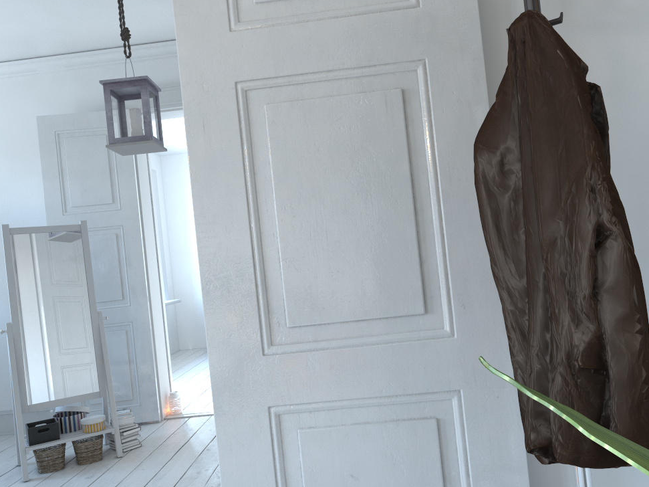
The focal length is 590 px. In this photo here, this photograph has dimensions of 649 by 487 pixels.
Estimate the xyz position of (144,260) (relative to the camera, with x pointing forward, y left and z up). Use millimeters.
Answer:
(4431, 1346, -127)

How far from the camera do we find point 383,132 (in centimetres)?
129

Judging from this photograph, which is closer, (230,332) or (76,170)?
(230,332)

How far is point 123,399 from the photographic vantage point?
4366mm

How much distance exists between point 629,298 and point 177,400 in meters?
4.20

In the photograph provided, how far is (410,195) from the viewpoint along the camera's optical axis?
1.28 metres

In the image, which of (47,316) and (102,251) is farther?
(102,251)

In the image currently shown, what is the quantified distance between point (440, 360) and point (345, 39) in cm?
73

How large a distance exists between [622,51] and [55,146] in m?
4.05

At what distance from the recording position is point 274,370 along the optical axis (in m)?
1.30

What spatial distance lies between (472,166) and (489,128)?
0.30 meters

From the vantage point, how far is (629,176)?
1335 millimetres

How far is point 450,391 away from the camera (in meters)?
1.27

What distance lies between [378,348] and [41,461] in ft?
9.84

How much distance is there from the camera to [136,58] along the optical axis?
178 inches

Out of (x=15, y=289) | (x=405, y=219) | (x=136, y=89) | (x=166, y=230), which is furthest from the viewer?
(x=166, y=230)

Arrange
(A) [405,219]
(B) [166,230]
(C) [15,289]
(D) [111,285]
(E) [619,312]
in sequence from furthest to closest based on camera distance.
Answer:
(B) [166,230], (D) [111,285], (C) [15,289], (A) [405,219], (E) [619,312]

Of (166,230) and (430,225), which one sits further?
(166,230)

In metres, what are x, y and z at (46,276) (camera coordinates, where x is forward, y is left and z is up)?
(3.70, 1.73, -0.21)

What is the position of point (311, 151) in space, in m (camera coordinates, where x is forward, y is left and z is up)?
(1.30, 0.03, 0.20)

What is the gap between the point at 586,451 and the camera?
87 cm

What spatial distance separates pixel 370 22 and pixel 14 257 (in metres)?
3.12

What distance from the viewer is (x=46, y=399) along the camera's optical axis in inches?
141
